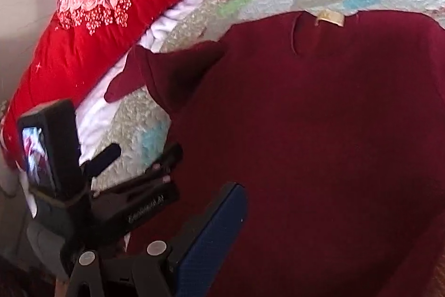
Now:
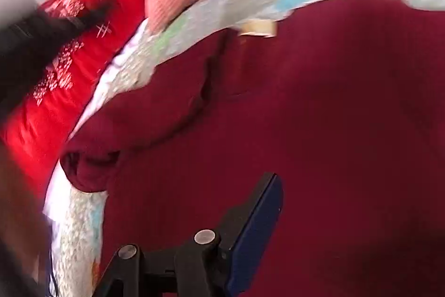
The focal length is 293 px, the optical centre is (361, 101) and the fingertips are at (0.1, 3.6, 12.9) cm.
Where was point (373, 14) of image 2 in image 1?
[417, 27]
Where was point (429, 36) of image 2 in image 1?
out of view
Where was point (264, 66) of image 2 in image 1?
[332, 46]
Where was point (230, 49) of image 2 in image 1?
[305, 27]
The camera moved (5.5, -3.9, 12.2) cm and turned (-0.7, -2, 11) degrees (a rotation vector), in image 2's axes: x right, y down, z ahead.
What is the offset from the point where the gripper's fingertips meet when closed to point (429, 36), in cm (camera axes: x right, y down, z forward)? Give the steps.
In image 1: out of view, so can't triangulate
Estimated depth ~ 19.5 cm
Right of the camera ~ 4.7 cm
Down from the camera ~ -4.5 cm
From the fingertips = (right, down, depth) - fingertips = (4.7, -4.5, 19.5) - (0.1, 3.6, 12.9) = (4.6, -8.1, 6.6) cm
Is that point where the fingertips would close? no
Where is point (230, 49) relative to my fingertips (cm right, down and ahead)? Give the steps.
In image 1: (305, 27)
Lens distortion: too large to triangulate
Estimated depth ~ 28.3 cm
Right of the camera ~ -13.8 cm
Down from the camera ~ -5.5 cm
From the fingertips = (right, down, depth) - fingertips = (-13.8, -5.5, 28.3) - (0.1, 3.6, 12.9) = (-13.9, -9.1, 15.4) cm
Is that point where the fingertips would close? no
